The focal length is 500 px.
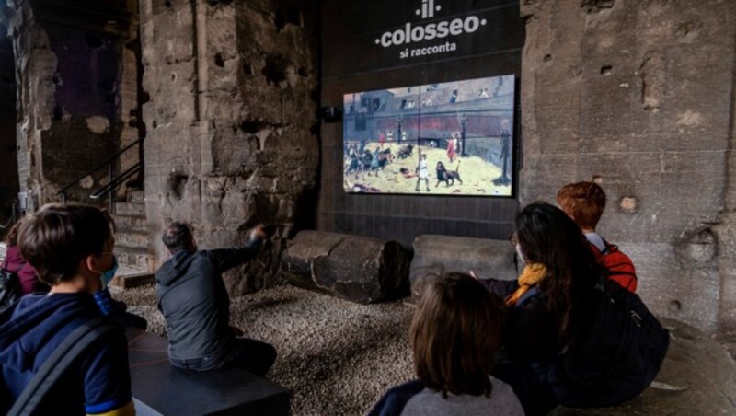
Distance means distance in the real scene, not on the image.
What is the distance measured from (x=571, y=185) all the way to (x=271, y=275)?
4.27m

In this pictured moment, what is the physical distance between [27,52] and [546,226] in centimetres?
928

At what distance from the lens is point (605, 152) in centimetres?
360

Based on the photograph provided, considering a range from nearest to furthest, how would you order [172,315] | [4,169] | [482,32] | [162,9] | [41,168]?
[172,315], [482,32], [162,9], [41,168], [4,169]

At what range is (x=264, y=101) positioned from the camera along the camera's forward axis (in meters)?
5.83

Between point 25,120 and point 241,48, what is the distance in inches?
208

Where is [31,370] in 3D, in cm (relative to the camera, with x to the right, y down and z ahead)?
(-83, 40, 124)

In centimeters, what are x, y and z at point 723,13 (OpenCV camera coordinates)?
(225, -123, 316)

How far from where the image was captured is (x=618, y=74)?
3527 millimetres

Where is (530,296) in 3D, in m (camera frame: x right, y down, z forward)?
(0.53, 0.29, 1.62)

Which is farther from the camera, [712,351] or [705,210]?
[705,210]

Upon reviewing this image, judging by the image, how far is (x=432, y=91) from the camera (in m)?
5.18

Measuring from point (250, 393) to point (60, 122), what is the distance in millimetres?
7708

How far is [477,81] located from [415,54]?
0.87 m

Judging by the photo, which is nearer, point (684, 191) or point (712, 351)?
point (712, 351)

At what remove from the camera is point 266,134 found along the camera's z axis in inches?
232

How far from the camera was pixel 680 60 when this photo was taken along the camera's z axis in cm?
331

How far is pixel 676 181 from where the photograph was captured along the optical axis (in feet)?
11.0

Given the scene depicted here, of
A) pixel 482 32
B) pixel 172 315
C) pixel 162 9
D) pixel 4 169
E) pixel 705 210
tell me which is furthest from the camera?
pixel 4 169

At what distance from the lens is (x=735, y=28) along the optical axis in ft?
10.3

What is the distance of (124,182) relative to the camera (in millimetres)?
8789

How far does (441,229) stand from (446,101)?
1.33m
